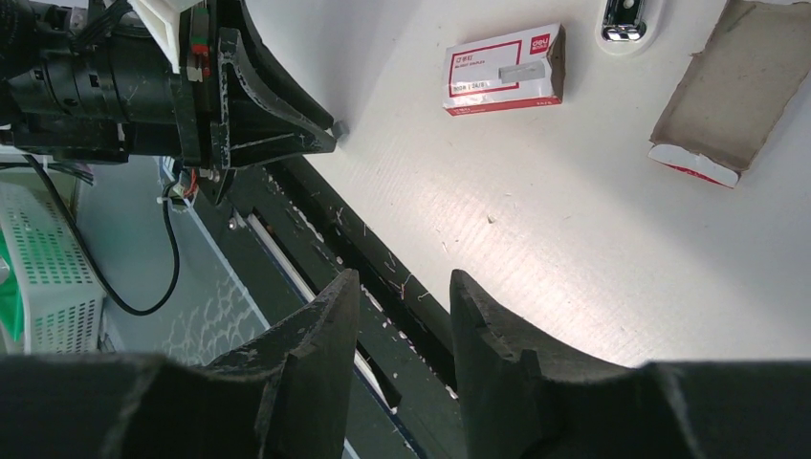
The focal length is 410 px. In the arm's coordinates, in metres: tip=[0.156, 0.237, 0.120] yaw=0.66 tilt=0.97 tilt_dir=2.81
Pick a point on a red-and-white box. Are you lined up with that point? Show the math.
Red-and-white box: pixel (505, 71)
Going straight down, the gripper lands at: (527, 239)
Offset right in the image ~ -0.009 m
Offset up in the image ~ 0.092 m
Image right, in the arm's axes = (cos(yaw), sin(yaw)) = (cos(0.66), sin(0.66)) = (0.790, 0.613)
Image up, in the arm's axes = (-sin(yaw), cos(yaw)) = (-0.613, 0.790)
Move = offset right * image right + offset up * image up = -0.009 * (0.790, 0.613) + 0.092 * (-0.613, 0.790) = (-0.064, 0.067) m
Target = tip + move = (0.156, 0.237) + (-0.064, 0.067) = (0.092, 0.304) m
Distance to move = sqrt((-0.064)**2 + 0.067**2) = 0.093 m
Lined up (within 0.02 m)? 0.093 >= 0.02, so no
